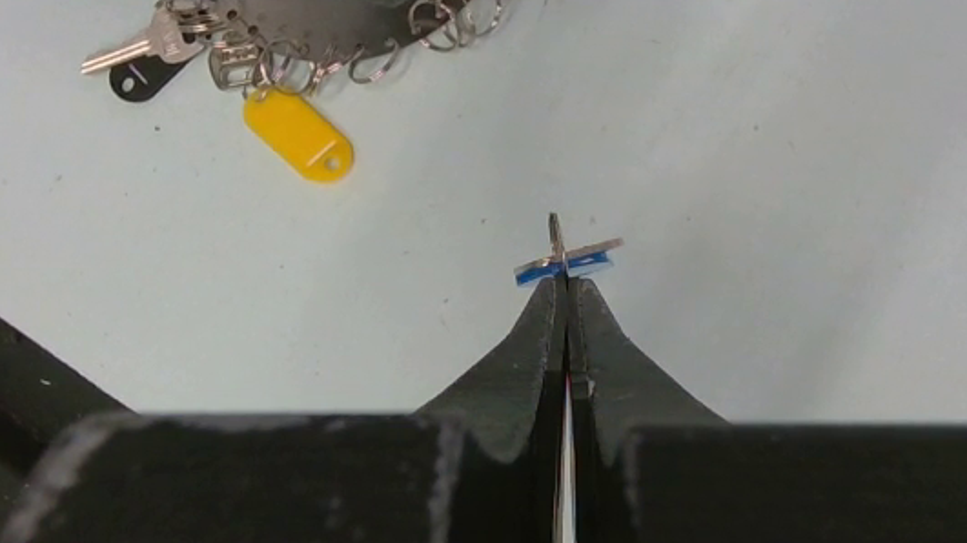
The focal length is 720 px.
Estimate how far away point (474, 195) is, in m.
0.27
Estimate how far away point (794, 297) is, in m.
0.26
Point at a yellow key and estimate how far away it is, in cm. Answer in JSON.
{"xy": [283, 119], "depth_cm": 27.8}
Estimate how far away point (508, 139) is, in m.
0.28
